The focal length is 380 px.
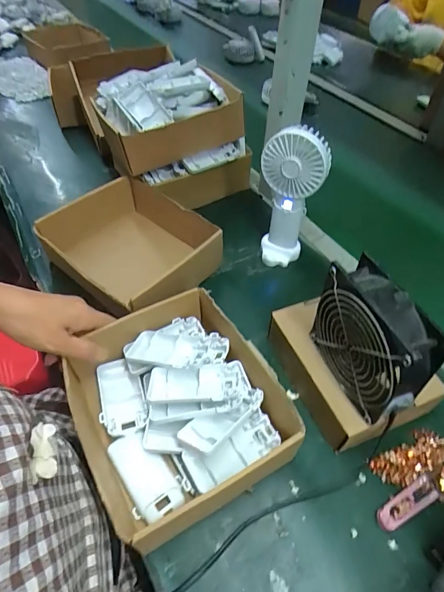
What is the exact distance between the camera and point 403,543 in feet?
1.15

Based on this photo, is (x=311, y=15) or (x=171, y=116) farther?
(x=171, y=116)

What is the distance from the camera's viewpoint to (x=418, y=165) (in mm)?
867

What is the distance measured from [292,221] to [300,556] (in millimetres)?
413

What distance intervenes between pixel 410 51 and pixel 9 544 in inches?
56.76

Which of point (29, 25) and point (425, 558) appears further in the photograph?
point (29, 25)

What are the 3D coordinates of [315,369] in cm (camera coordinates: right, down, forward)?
(10.2, 8.0, 41.3)

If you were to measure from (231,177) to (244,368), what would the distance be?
0.37m

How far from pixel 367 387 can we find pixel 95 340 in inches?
11.26

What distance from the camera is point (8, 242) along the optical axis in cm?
120.1

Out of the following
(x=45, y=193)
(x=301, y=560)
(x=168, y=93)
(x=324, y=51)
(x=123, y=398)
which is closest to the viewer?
(x=301, y=560)

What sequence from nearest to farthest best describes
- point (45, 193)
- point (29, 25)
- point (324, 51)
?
point (45, 193) → point (324, 51) → point (29, 25)

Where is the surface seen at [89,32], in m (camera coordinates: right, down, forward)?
(-0.401, -0.799, 1.144)

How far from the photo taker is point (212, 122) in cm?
59.1

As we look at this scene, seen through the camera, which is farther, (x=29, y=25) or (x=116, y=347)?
(x=29, y=25)

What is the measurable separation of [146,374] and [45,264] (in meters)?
0.28

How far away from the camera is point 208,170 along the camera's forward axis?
0.62 metres

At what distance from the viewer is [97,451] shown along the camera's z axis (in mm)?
377

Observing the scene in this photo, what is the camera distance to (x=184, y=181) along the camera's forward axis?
24.23 inches

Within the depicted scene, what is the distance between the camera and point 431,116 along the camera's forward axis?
81.7 cm

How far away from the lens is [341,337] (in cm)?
37.1

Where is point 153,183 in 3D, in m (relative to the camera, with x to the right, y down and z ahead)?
(-0.114, -0.187, 0.630)

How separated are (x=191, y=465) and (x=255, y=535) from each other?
0.283 feet
